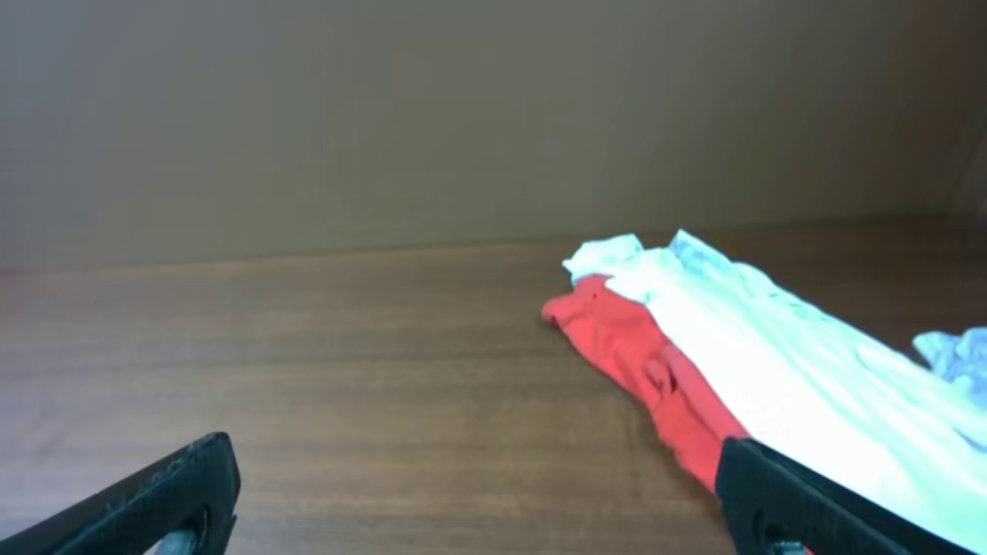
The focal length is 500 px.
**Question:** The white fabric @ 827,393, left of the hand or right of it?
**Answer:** right

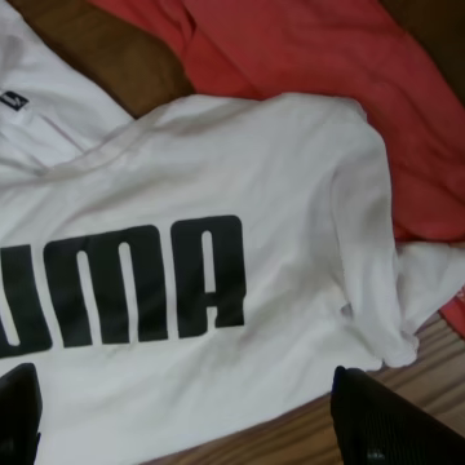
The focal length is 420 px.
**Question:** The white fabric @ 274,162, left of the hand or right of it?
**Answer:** right

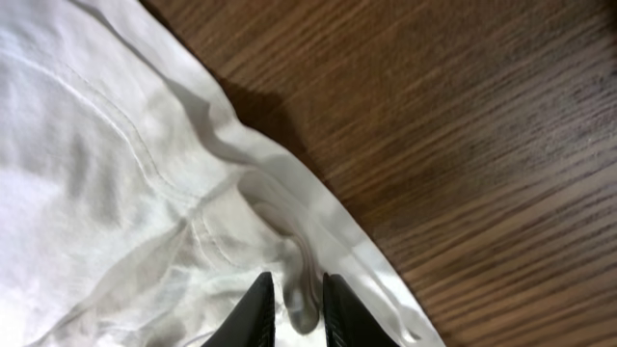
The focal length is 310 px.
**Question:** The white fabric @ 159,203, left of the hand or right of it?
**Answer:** left

